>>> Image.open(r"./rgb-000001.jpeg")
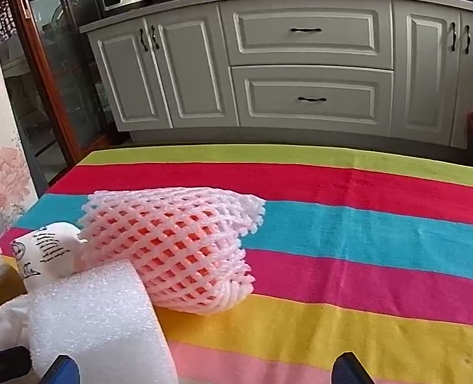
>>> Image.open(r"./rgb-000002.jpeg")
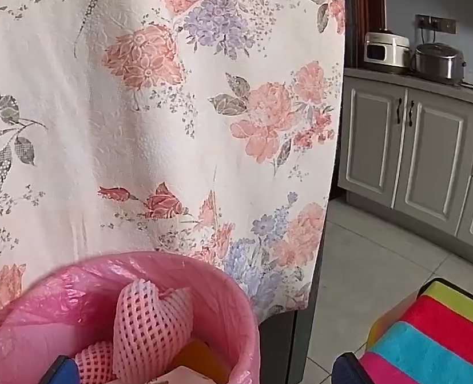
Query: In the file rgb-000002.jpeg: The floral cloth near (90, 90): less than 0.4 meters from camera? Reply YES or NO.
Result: YES.
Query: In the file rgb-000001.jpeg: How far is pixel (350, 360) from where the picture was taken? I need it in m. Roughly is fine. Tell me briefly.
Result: Estimated at 0.10 meters.
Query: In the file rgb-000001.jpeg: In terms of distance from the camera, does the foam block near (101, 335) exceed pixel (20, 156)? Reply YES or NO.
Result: NO.
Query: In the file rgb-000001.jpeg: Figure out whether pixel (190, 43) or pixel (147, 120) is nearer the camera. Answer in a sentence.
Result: Pixel (190, 43) is nearer the lens.
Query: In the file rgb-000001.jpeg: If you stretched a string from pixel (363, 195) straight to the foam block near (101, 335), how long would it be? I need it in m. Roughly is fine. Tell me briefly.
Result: Best guess: 0.25 meters.
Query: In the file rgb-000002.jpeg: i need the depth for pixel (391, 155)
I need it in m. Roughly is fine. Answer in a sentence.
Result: Its depth is about 1.69 meters.
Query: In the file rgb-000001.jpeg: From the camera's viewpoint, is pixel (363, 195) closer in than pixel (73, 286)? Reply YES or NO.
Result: NO.
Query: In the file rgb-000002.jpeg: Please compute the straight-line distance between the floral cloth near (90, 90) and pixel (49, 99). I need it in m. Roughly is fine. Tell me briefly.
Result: About 0.04 meters, straight-line.
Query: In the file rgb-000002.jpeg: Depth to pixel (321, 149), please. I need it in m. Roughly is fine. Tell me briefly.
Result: Roughly 0.56 meters from the viewpoint.
